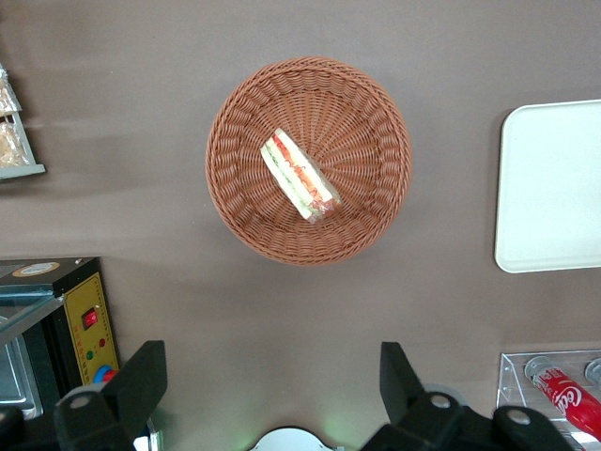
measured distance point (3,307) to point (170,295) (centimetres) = 22.7
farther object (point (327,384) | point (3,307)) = point (327,384)
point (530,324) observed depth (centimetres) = 63.8
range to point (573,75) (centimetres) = 53.2
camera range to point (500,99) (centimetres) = 54.2
